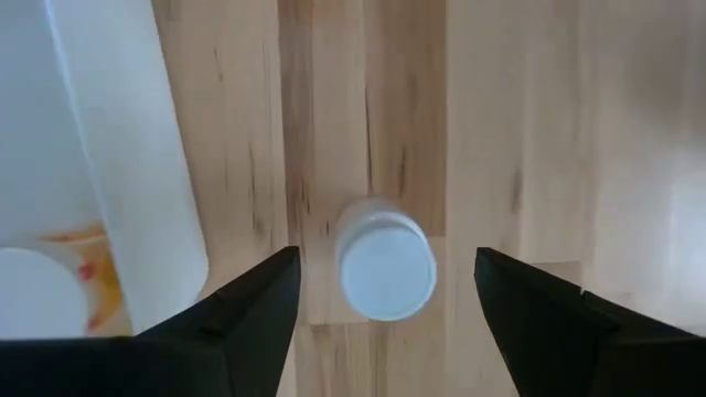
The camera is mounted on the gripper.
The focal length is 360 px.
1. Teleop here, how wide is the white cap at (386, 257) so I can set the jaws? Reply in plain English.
I'd say 3.4 cm.
